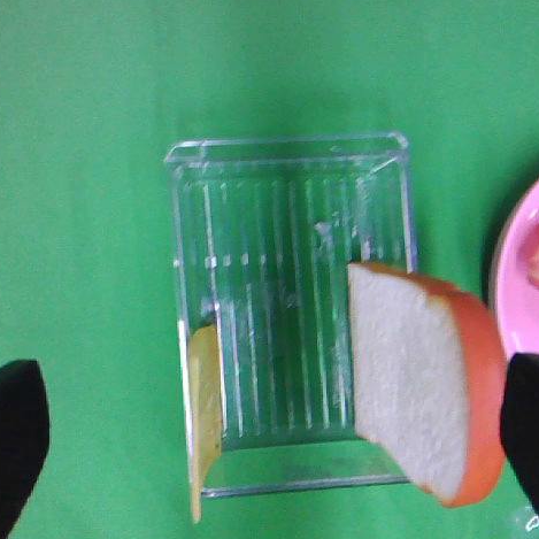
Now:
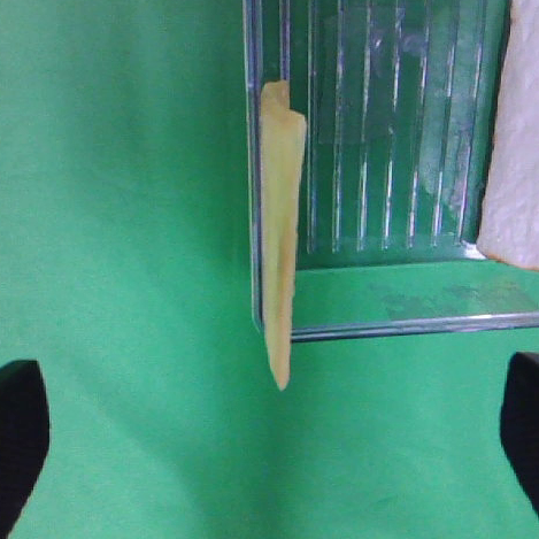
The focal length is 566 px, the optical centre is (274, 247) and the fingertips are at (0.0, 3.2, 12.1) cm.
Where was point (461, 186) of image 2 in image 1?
[339, 389]
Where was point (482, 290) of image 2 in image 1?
[353, 460]
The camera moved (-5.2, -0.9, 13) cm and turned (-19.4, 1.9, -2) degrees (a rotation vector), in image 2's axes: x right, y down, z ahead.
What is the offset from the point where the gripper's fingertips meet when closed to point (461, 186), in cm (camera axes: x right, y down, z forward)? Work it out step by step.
Match in image 1: (339, 389)
Lens distortion: small
Corrected for the turn = (339, 389) rotated by (19.4, -1.9, 2) degrees = (317, 196)
Parallax in x = 317 - 461 = -144 px
Pixels from centre = 317 - 274 = 43 px
Depth = (focal length * move right - pixels from centre * move ahead) / parallax = (566 * (-5.2) - 43 * 13) / (-144) = (-2943.2 - 559) / (-144) = -3502.2 / (-144) = 24.3 cm
Right of the camera = (x - centre x) * depth / focal length = (461 - 274) * 24.3 / 566 = 8.0 cm
Down from the camera = (y - centre y) * depth / focal length = (186 - 247) * 24.3 / 566 = -2.6 cm
From the fingertips = (right, down, depth) - fingertips = (8.0, -2.6, 24.3) - (0.0, 3.2, 12.1) = (8.0, -5.8, 12.2) cm
Between the fingers? no
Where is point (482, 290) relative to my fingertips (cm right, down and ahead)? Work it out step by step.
Match in image 1: (353, 460)
Lens distortion: small
Corrected for the turn = (353, 460) rotated by (19.4, -1.9, 2) degrees = (326, 261)
Parallax in x = 326 - 482 = -156 px
Pixels from centre = 326 - 274 = 52 px
Depth = (focal length * move right - pixels from centre * move ahead) / parallax = (566 * (-5.2) - 52 * 13) / (-156) = (-2943.2 - 676) / (-156) = -3619.2 / (-156) = 23.2 cm
Right of the camera = (x - centre x) * depth / focal length = (482 - 274) * 23.2 / 566 = 8.5 cm
Down from the camera = (y - centre y) * depth / focal length = (290 - 247) * 23.2 / 566 = 1.8 cm
From the fingertips = (right, down, depth) - fingertips = (8.5, 1.8, 23.2) - (0.0, 3.2, 12.1) = (8.5, -1.4, 11.1) cm
Between the fingers? no
